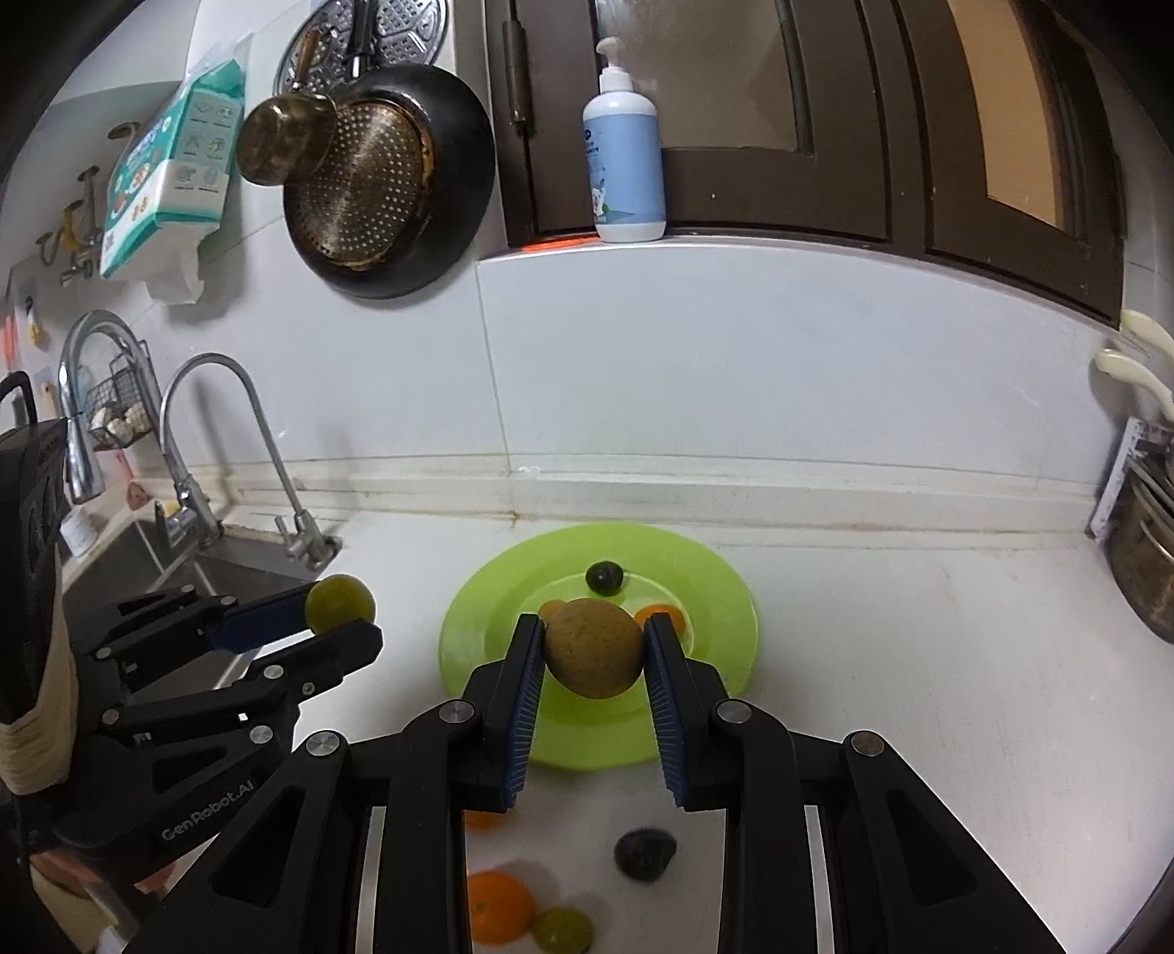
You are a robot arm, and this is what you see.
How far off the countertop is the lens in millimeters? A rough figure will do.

It's 248 millimetres up.

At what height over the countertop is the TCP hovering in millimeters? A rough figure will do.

I'd estimate 147 millimetres.

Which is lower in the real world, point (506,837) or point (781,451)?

It's point (506,837).

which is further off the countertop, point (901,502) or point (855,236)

It's point (855,236).

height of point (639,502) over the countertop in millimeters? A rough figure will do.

Its height is 21 millimetres.

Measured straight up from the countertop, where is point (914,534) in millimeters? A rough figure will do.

Its height is 0 millimetres.

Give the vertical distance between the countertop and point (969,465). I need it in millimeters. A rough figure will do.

It's 67 millimetres up.

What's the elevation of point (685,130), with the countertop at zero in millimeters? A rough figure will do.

Its height is 356 millimetres.

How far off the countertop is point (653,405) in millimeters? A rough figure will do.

Its height is 109 millimetres.

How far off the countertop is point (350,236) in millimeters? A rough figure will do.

Its height is 293 millimetres.

